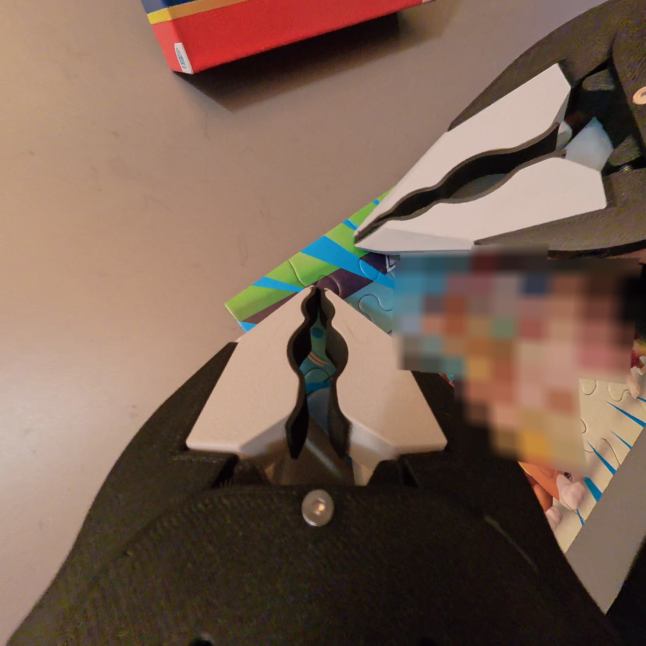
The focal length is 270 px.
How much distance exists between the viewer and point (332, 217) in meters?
0.165

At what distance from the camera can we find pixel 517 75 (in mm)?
111

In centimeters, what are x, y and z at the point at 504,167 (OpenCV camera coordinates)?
(8.1, -6.9, 12.1)

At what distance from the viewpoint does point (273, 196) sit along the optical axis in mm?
159

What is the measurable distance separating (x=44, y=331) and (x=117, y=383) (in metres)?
0.040

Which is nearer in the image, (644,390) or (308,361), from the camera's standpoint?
(308,361)

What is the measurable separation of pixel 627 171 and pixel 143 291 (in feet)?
0.654

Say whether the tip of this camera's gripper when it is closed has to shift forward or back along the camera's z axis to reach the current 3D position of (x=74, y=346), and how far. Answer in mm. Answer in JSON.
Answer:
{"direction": "back", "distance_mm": 28}

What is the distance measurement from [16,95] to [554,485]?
36.7 centimetres

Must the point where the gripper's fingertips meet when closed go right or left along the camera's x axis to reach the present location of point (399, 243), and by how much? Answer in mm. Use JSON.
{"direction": "right", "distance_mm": 39}

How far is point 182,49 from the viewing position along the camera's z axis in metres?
0.130

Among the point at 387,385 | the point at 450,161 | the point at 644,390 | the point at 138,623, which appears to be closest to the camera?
the point at 138,623

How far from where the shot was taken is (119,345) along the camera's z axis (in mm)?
129

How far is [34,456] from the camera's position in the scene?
115 millimetres

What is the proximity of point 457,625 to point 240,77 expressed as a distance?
9.58 inches

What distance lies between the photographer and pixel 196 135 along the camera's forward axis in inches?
6.11

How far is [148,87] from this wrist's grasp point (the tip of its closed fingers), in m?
0.154

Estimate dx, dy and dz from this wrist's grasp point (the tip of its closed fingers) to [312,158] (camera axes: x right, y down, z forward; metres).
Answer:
(-0.007, -0.088, 0.016)

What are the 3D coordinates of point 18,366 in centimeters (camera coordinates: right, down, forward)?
(-13.4, 1.9, 11.9)

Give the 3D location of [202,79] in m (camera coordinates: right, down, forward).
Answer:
(-0.072, -0.145, 0.162)

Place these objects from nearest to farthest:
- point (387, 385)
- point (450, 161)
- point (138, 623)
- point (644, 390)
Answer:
point (138, 623)
point (387, 385)
point (450, 161)
point (644, 390)

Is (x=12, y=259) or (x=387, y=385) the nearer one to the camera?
(x=387, y=385)

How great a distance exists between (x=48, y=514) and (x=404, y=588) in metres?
0.151

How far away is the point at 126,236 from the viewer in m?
0.138

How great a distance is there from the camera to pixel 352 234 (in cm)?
16.6

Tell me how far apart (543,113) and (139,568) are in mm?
177
